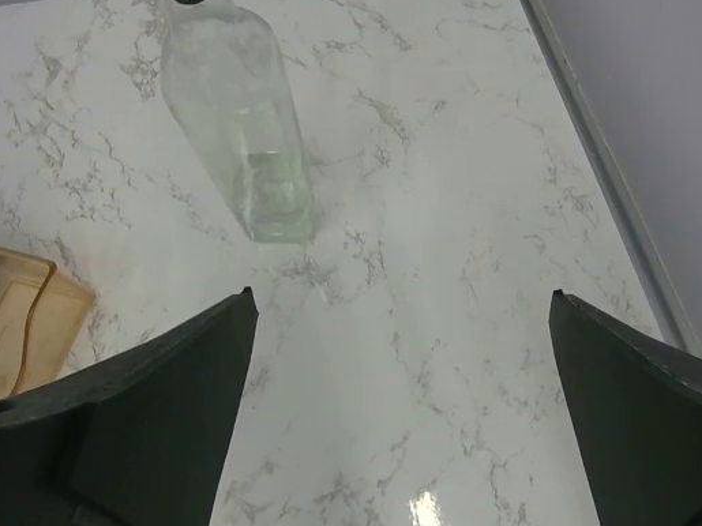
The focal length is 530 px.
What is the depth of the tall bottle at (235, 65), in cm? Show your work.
True size: about 5.8 cm
Edge pixels: (161, 88), (280, 53)
Size in the image = sqrt((280 - 161)^2 + (88 - 53)^2) = 124 px
Depth = focal length * true size / size in the image = 530 * 5.8 / 124 = 24.8 cm
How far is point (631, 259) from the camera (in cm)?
43.8
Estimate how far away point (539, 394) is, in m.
0.388
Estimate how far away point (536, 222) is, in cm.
44.1
